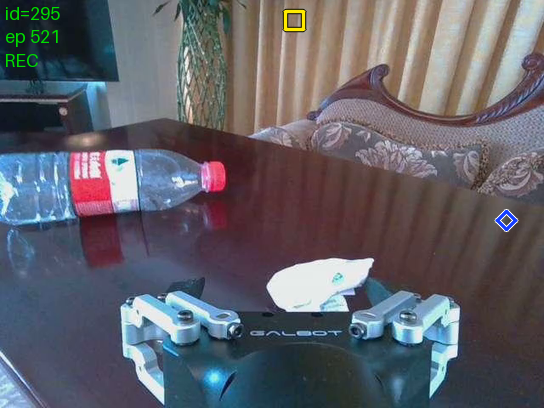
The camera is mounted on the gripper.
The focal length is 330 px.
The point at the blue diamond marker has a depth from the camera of 0.35m.
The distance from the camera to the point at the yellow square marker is 2.23m.
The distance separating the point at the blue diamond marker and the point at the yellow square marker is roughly 2.27m.
